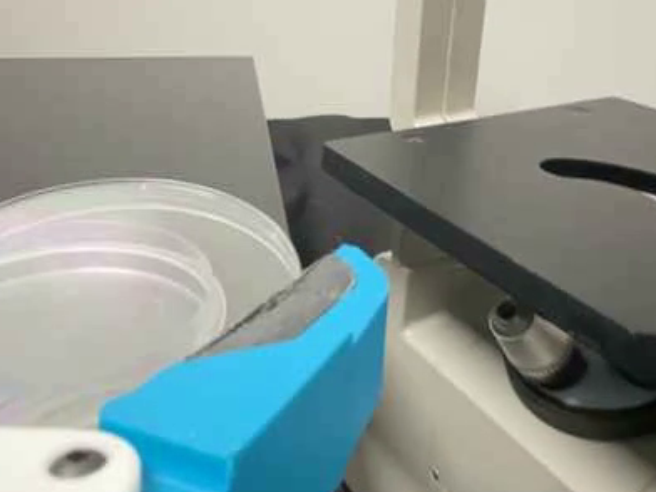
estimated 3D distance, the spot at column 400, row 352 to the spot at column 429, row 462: 5.0 centimetres.
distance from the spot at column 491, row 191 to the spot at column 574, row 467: 10.2 centimetres.
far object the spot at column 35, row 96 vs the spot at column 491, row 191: The spot at column 35, row 96.
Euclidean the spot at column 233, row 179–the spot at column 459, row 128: 10.5 centimetres.
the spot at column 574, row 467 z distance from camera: 26.4 centimetres.
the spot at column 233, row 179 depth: 32.9 centimetres.
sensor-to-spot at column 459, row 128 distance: 32.6 centimetres.
